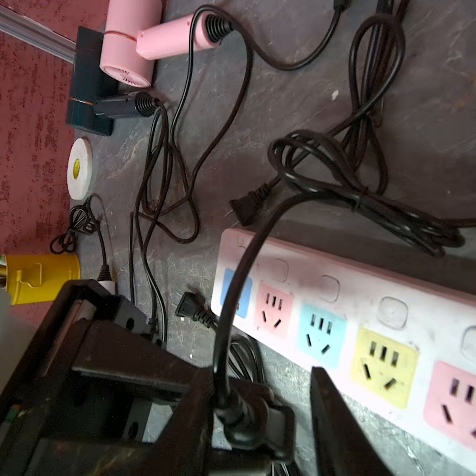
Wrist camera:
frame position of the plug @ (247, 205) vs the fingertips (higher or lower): higher
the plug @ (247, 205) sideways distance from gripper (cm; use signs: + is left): 1.6
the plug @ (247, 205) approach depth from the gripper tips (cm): 17.6
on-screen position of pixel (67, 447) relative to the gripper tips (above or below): below
